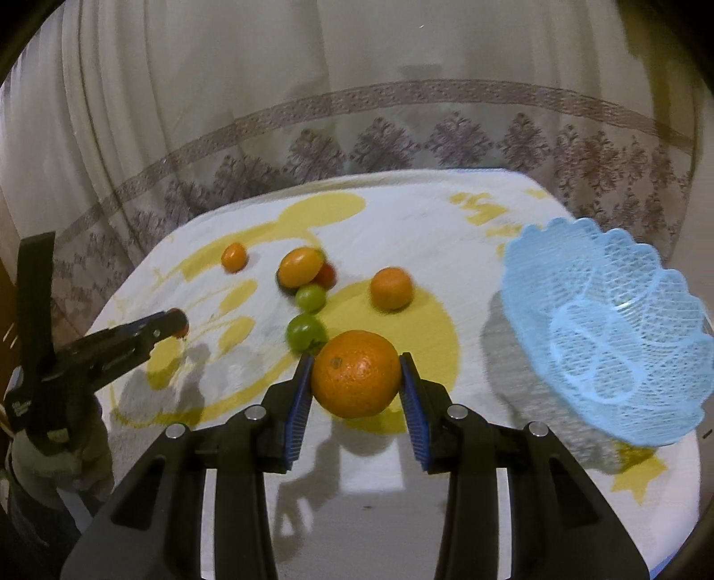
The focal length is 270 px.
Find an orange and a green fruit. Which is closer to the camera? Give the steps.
Orange: at (355, 369), depth ≈ 10.3 cm
Green fruit: at (311, 296), depth ≈ 25.9 cm
Depths: 10.3 < 25.9
Closer to the camera: orange
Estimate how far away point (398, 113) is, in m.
0.46
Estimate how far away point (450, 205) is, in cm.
34.8
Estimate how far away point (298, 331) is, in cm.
21.8
